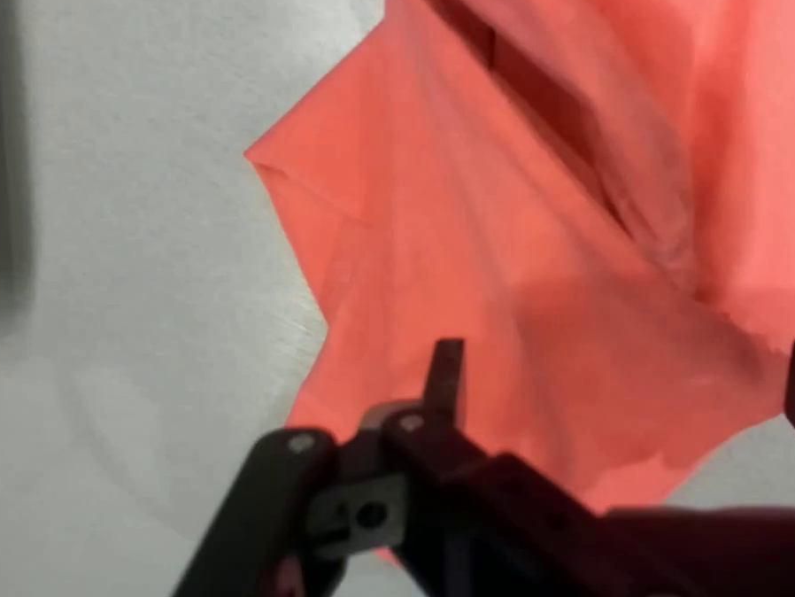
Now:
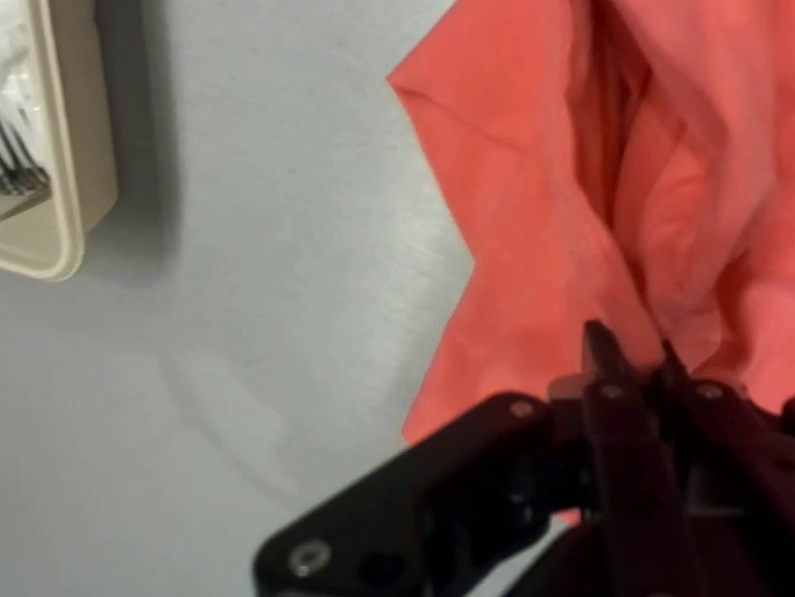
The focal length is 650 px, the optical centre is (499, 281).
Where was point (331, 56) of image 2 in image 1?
[193, 128]
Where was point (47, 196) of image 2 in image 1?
out of view
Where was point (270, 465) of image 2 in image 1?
[125, 527]
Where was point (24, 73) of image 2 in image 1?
out of view
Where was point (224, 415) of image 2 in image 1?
[77, 476]
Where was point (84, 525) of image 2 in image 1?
out of view
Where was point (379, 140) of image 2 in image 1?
[240, 211]
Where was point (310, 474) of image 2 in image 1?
[168, 536]
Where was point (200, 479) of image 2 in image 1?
[49, 543]
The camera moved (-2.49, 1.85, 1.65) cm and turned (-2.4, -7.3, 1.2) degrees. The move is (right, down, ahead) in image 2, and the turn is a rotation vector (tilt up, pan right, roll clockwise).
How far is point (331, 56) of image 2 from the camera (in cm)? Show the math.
Match in image 1: (193, 128)
Lens distortion: small
Without the rotation = (193, 128) rotated by (2.4, 7.3, -1.2) degrees = (283, 113)
Shift in y = 113 − 56 = 57 px
Pixels from centre = 113 − 281 = -168 px
Depth = (focal length × move down − pixels from centre × move ahead) / shift = (650 × 1.85 − (-168) × 1.65) / 57 = (1202.5 − (-277.2)) / 57 = 1479.7 / 57 = 26.0 cm
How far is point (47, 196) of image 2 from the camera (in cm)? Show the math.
Match in image 1: out of view, so can't triangulate
Estimated depth ≈ 31.6 cm
